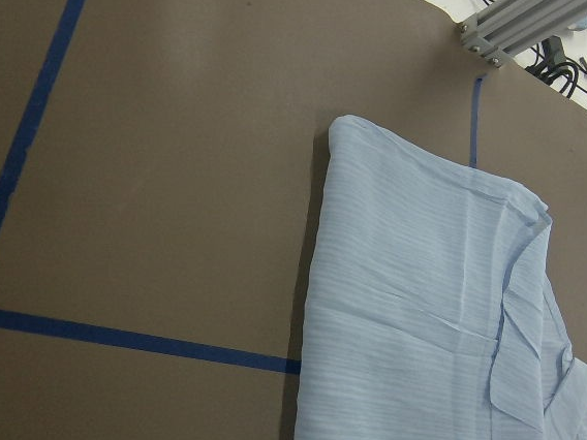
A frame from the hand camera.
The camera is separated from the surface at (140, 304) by 31.0 centimeters.
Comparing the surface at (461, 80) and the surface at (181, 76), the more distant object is the surface at (461, 80).
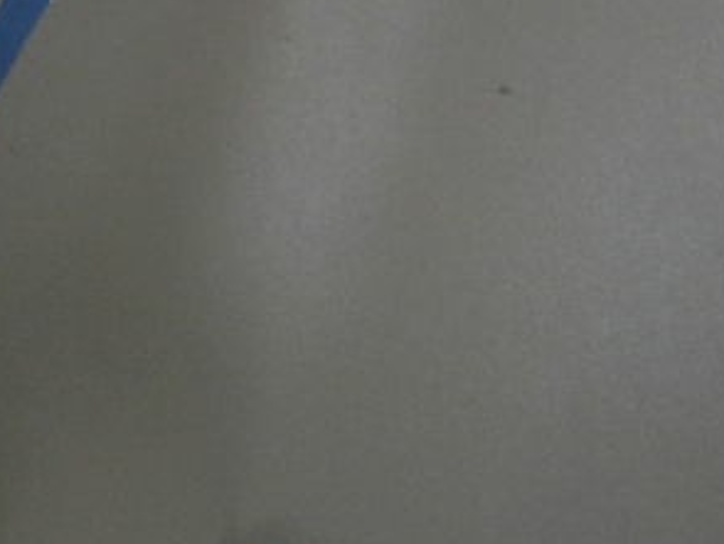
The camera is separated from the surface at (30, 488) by 23.2 centimeters.
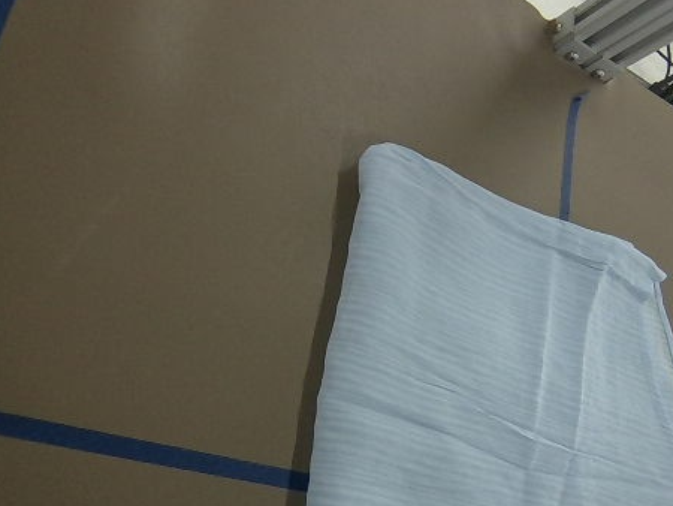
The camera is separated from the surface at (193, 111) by 40.2 centimeters.
